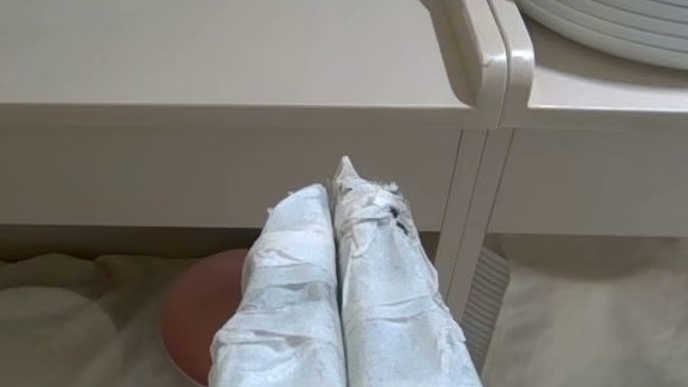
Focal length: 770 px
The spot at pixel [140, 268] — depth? 87.5 cm
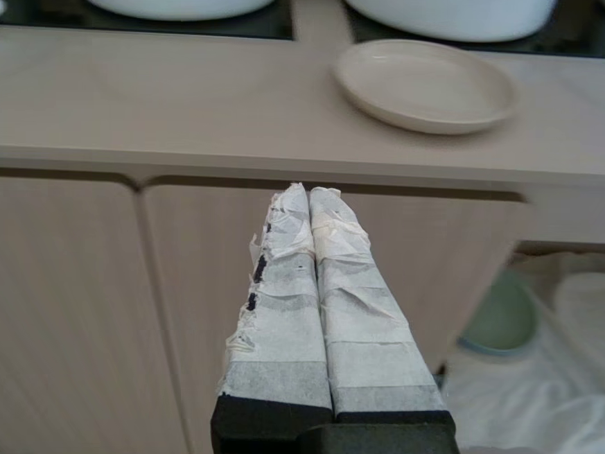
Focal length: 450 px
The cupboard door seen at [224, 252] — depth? 50.1 cm
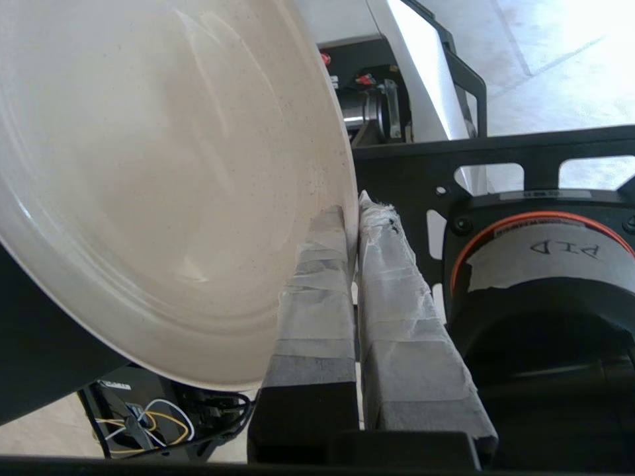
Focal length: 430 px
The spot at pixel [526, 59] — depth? 93.6 cm
